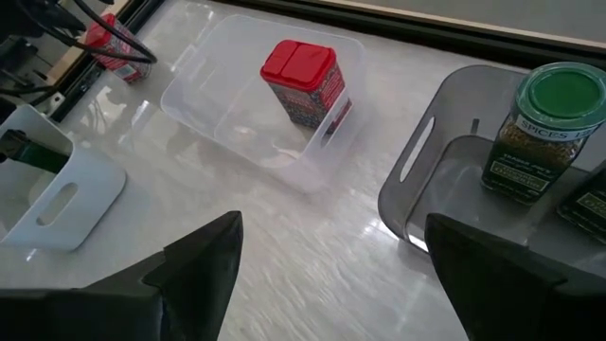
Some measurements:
Prompt: Of the right or left border of the picture, which does the green-lidded jar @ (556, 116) sit away from?
Response: left

Prompt: From which side should air be blown at the grey tray @ (434, 186) to move it away from the photo's middle, left or right?
Response: left

Prompt: Relative to the grey tray @ (434, 186), is the camera's pointing error a rightward one?
Response: no

Prompt: Fill the blank with right or left so the sentence is incorrect for the camera view: 'The gripper is not to the ___ of the green-lidded jar.'
Response: left

